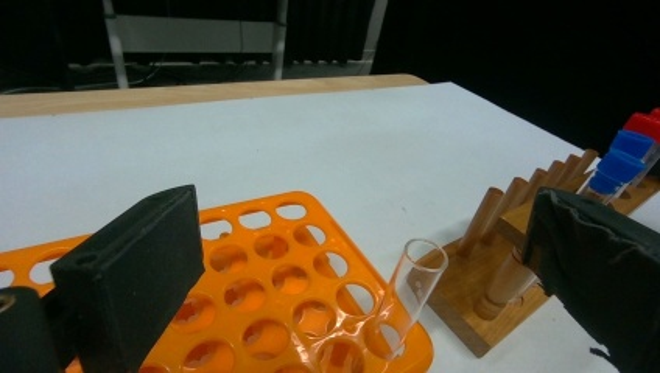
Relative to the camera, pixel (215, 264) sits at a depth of 16 cm.
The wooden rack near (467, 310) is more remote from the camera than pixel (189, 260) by 13 cm.
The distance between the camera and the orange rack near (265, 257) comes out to 18 cm.
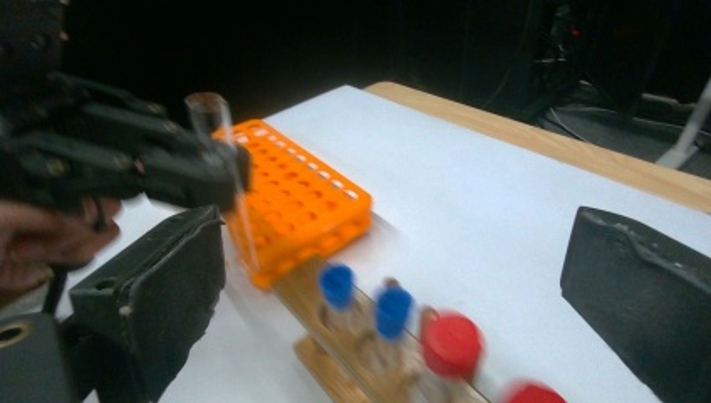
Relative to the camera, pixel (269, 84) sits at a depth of 121 cm.
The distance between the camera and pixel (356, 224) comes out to 33 cm.
